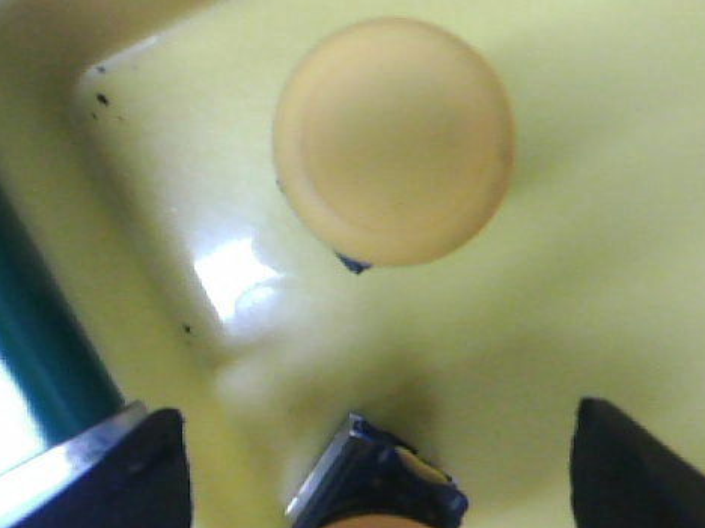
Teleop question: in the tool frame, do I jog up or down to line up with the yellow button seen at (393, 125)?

up

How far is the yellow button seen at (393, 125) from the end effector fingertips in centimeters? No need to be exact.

5

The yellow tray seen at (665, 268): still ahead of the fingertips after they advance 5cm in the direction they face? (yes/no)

yes

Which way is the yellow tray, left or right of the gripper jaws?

right

